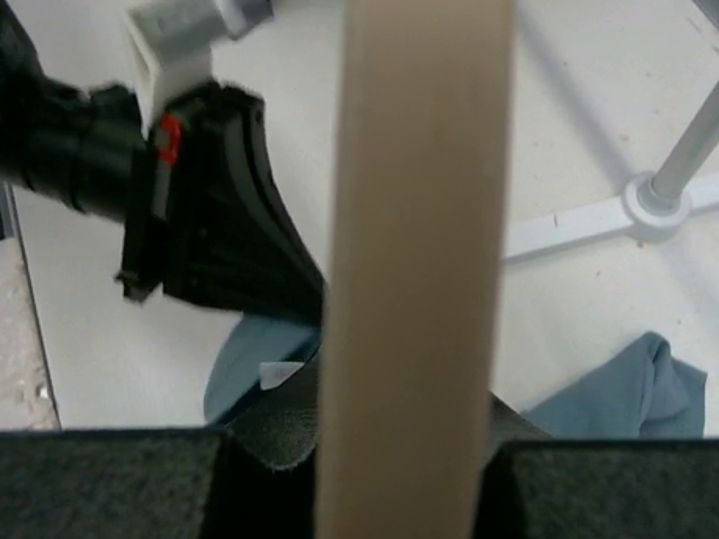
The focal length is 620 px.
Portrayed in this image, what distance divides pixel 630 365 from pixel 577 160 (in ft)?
0.638

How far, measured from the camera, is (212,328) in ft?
1.682

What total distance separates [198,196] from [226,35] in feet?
0.247

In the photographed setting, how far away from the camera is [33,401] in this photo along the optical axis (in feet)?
1.626

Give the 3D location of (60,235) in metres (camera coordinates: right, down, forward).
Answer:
(-0.263, -0.030, 0.553)

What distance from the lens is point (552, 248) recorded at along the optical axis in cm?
50.7

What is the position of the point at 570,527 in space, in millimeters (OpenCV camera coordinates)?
(11, 13, 31)

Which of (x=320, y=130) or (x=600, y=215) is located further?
(x=320, y=130)

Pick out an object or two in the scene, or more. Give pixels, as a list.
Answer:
- hanger [419, 168]

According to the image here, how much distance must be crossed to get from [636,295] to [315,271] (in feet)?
1.013

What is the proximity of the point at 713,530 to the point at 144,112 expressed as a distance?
0.270m

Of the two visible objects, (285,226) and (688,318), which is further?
(688,318)

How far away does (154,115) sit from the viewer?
0.259 meters

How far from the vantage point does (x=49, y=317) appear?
0.525m

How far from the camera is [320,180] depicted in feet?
1.833

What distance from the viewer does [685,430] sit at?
17.78 inches

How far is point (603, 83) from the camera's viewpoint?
58.0 cm

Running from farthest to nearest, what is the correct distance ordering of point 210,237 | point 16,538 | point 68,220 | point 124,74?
point 124,74, point 68,220, point 210,237, point 16,538
